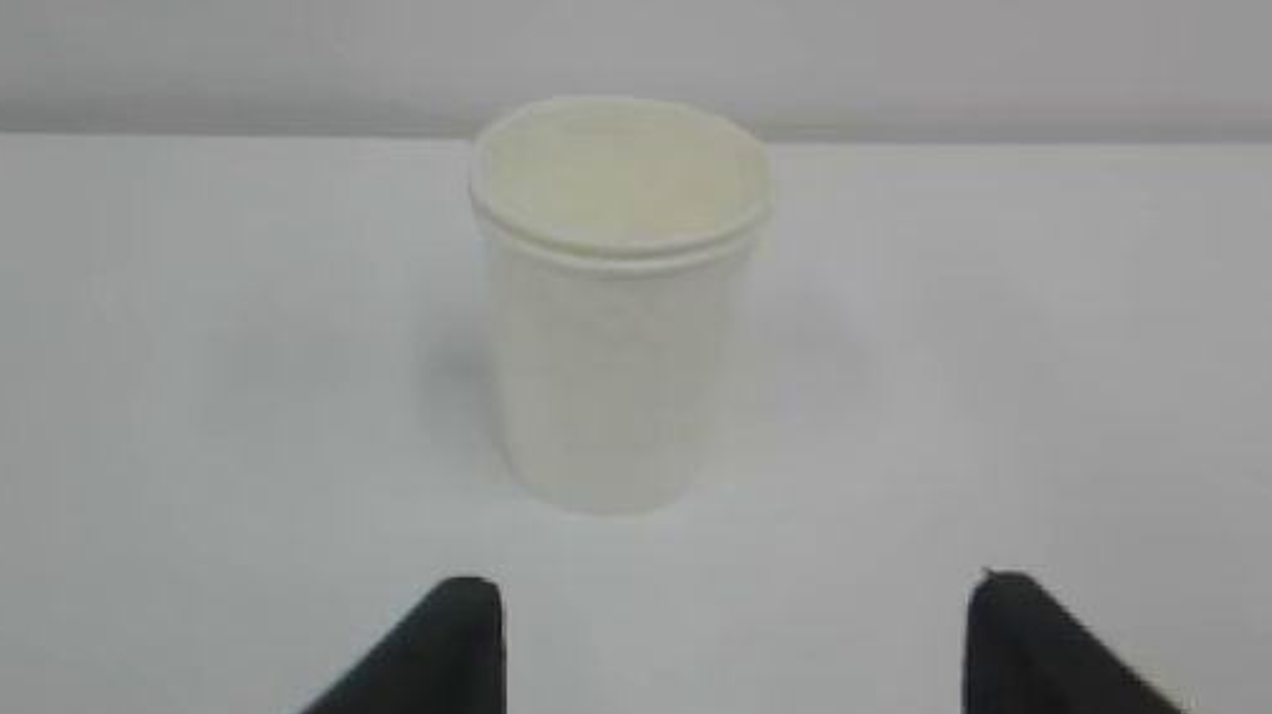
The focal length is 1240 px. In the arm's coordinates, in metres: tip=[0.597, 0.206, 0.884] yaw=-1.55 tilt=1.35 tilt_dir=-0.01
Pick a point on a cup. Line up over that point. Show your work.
Cup: at (622, 206)
Going straight down, the gripper lands: below the image
Error right in the image ~ -0.019 m
Error up in the image ~ 0.188 m
Image right, in the arm's axes = (cos(yaw), sin(yaw)) = (cos(-1.55), sin(-1.55)) = (0.021, -1.000)
Image up, in the arm's axes = (-sin(yaw), cos(yaw)) = (1.000, 0.021)
Move = error right * image right + error up * image up = -0.019 * (0.021, -1.000) + 0.188 * (1.000, 0.021) = (0.188, 0.023) m
Target = tip + move = (0.597, 0.206) + (0.188, 0.023) = (0.785, 0.229) m
Distance to move = sqrt(0.188**2 + 0.023**2) = 0.189 m
Lined up already (within 0.02 m)? 0.189 >= 0.02, so no
